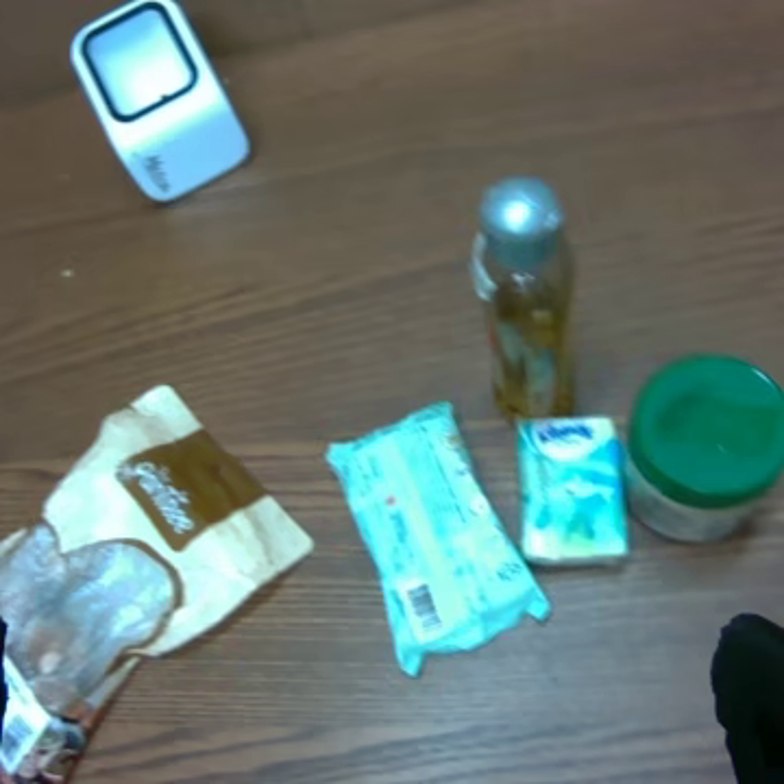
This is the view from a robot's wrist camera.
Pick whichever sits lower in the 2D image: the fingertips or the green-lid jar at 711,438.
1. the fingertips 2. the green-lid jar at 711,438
1. the fingertips
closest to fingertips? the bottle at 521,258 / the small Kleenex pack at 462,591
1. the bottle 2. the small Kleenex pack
1. the bottle
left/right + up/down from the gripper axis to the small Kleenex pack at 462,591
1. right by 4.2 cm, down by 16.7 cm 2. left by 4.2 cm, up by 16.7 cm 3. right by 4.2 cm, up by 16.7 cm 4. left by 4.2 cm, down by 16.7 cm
1. right by 4.2 cm, down by 16.7 cm
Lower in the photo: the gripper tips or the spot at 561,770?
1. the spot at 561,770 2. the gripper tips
1. the spot at 561,770
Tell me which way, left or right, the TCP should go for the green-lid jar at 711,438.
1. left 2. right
2. right
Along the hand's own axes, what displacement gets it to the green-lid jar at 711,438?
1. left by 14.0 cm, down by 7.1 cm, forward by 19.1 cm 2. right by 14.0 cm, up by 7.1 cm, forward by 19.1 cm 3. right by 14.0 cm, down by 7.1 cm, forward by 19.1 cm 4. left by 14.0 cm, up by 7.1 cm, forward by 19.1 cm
3. right by 14.0 cm, down by 7.1 cm, forward by 19.1 cm
